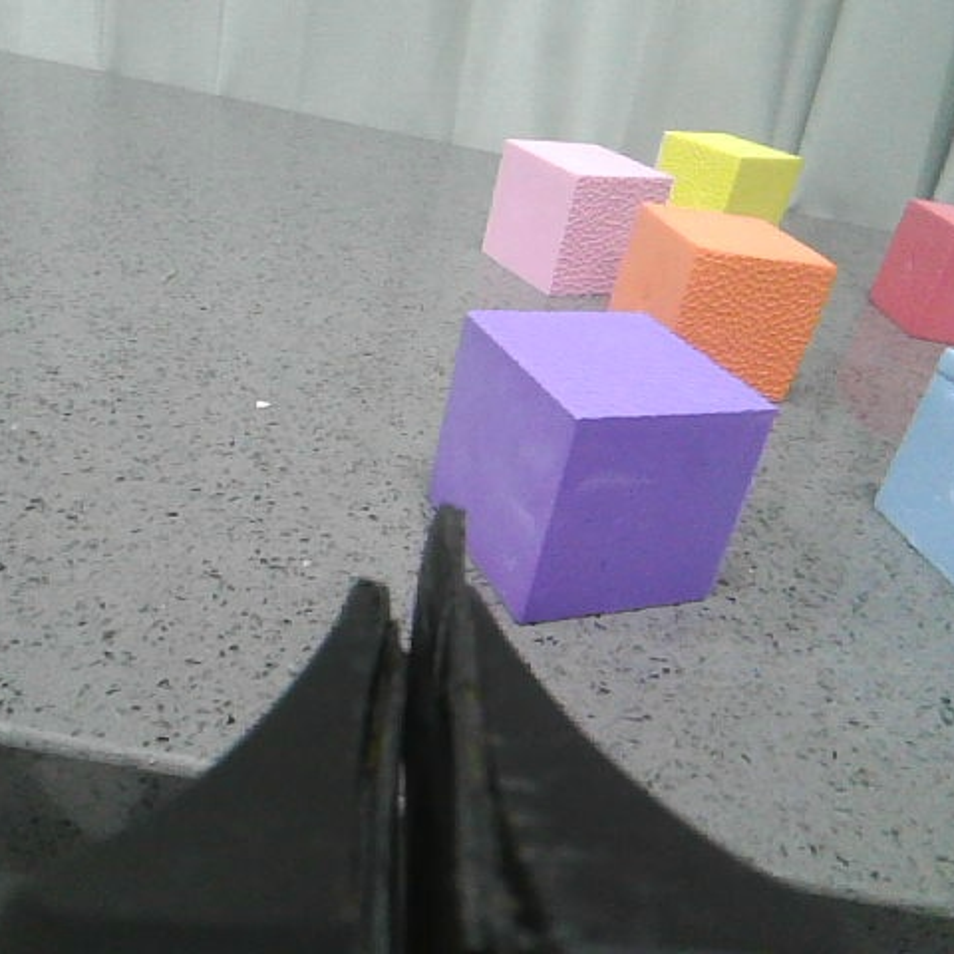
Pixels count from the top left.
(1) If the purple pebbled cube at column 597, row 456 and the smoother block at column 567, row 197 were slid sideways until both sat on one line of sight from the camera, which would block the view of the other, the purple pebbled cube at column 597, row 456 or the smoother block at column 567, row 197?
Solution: the purple pebbled cube
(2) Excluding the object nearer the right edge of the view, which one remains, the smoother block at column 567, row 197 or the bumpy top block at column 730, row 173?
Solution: the smoother block
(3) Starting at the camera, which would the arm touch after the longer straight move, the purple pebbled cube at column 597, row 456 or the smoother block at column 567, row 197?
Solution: the smoother block
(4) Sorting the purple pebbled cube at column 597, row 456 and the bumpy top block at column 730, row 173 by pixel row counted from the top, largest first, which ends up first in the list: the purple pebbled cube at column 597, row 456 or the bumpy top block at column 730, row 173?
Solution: the purple pebbled cube
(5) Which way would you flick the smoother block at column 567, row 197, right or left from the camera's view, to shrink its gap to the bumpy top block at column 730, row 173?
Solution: right
